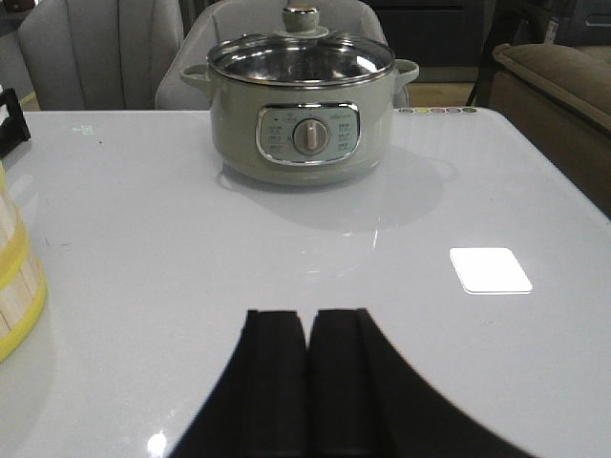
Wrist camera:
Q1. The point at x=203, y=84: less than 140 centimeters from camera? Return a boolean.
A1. True

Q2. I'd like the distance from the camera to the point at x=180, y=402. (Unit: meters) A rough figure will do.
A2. 0.34

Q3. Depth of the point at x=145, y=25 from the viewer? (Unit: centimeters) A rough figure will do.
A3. 135

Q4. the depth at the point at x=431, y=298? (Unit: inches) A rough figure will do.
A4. 17

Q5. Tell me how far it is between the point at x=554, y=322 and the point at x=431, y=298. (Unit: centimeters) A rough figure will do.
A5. 10

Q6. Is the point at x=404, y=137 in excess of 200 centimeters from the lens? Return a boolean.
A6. False

